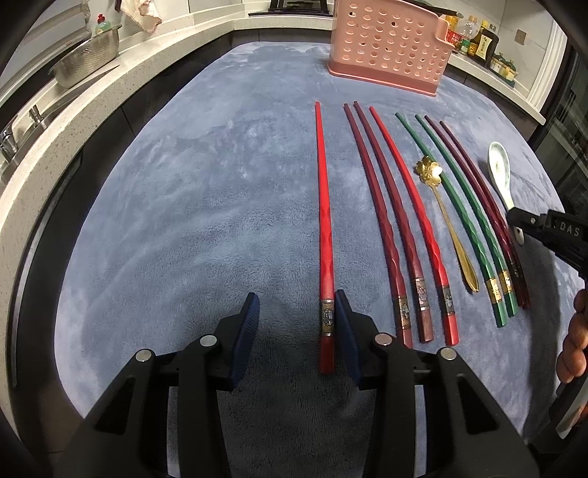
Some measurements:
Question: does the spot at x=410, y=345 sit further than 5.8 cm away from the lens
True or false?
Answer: true

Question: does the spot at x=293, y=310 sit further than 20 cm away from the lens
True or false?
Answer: false

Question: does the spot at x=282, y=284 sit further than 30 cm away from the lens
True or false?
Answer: false

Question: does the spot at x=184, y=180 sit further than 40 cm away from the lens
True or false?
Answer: false

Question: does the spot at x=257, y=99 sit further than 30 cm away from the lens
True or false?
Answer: false

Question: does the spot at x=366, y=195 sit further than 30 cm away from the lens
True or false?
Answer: false

